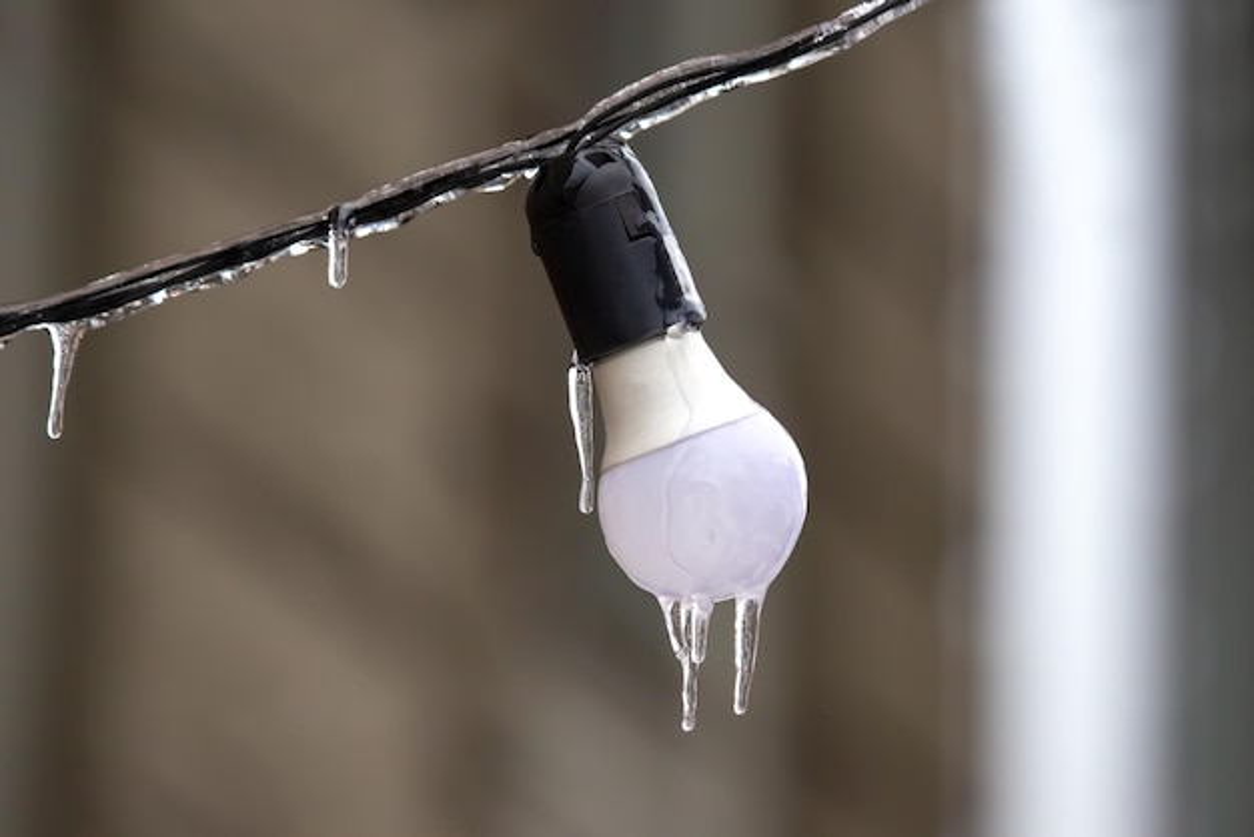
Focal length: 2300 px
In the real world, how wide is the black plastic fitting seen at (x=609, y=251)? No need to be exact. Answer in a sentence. Measured across, the black plastic fitting seen at (x=609, y=251) comes to 3 centimetres.
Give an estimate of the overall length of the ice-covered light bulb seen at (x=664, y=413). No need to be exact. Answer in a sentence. Physically, the ice-covered light bulb seen at (x=664, y=413) is about 16 centimetres in length.
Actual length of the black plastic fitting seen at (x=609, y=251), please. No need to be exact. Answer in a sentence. From one end to the other, the black plastic fitting seen at (x=609, y=251) is roughly 5 centimetres.
